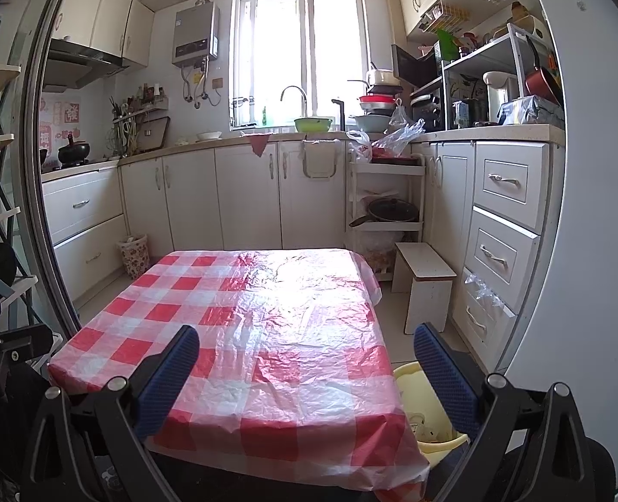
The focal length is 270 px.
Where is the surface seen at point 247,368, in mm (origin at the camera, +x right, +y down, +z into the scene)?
(-75, 143, 296)

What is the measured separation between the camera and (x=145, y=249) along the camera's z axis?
4.900 feet

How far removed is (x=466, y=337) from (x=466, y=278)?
211 mm

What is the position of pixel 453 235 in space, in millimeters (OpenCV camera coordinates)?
(565, -62, 928)

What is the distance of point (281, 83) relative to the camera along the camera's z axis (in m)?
1.767

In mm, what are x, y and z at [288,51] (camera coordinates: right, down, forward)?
(-159, -1597, 1673)

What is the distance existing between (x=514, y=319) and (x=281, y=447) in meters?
0.673

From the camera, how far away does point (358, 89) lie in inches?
65.53

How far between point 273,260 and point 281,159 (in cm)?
92.1

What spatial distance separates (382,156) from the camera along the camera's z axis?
1179mm

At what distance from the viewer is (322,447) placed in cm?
20.1

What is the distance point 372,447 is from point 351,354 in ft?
0.441

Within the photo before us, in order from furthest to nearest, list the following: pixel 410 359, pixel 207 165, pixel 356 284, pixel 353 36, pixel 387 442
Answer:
pixel 353 36 → pixel 207 165 → pixel 410 359 → pixel 356 284 → pixel 387 442

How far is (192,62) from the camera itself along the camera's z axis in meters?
1.529

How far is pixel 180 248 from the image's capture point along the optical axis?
5.198ft

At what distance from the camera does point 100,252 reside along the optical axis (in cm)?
125.6

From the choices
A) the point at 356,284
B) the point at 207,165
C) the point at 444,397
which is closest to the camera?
the point at 444,397

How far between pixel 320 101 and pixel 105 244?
1822 millimetres

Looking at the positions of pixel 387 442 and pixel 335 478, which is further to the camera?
pixel 387 442

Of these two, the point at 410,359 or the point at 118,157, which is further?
the point at 118,157

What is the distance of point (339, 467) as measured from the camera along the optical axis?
7.13 inches

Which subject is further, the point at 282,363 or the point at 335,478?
the point at 282,363

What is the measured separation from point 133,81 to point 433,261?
2.612 m
